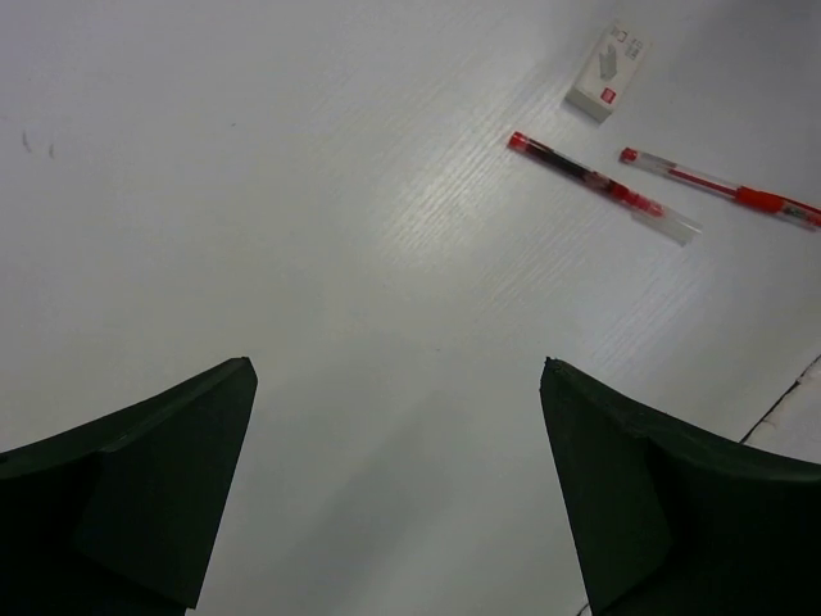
In a 180-degree rotated copy of this photo, is the gripper to the right of the whitish eraser? Yes.
If the image is split into two equal columns numbered 0 and 1 from the left, which holds the whitish eraser, column 0 or column 1? Column 1.
